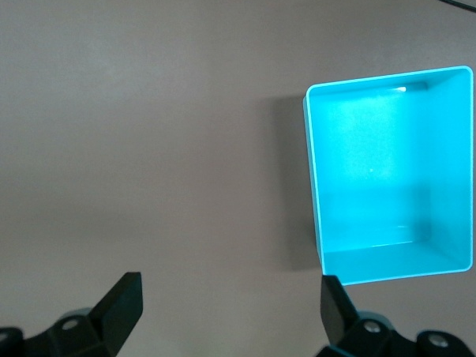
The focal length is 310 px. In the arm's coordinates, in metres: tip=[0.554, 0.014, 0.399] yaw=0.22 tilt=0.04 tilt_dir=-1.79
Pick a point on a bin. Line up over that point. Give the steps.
Bin: at (390, 266)
Going straight down, the gripper lands at: (250, 167)
Error right in the picture ≈ 0.238 m
Error up in the picture ≈ -0.162 m
Picture right, in the arm's axes = (cos(yaw), sin(yaw)) = (cos(0.22), sin(0.22)) = (0.976, 0.218)
Picture up, in the arm's axes = (-sin(yaw), cos(yaw)) = (-0.218, 0.976)
Move = error right × picture right + error up × picture up = 0.238 × (0.976, 0.218) + (-0.162) × (-0.218, 0.976) = (0.268, -0.106) m
Goal = tip + move = (0.554, 0.014) + (0.268, -0.106) = (0.822, -0.092) m
Length of the move = √(0.268² + (-0.106)²) = 0.288 m
Lined up to begin with (within 0.02 m)? 0.288 ≥ 0.02, so no
